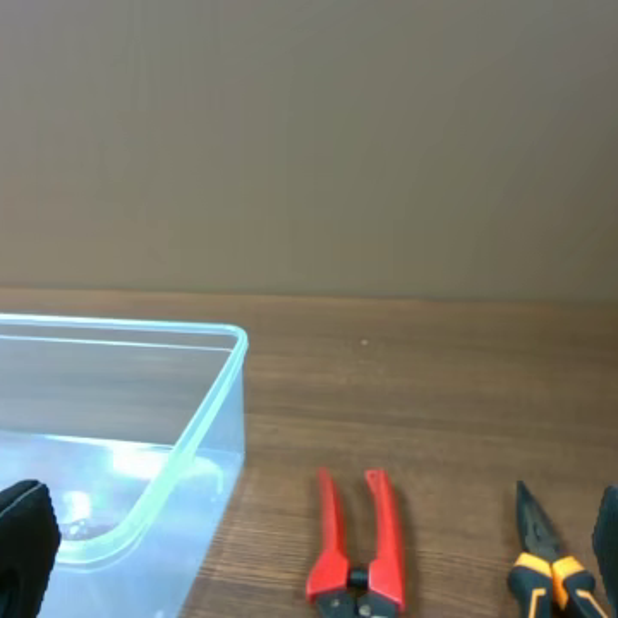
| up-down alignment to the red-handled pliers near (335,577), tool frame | Down 6.9 inches |
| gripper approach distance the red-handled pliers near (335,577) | 5.1 inches |
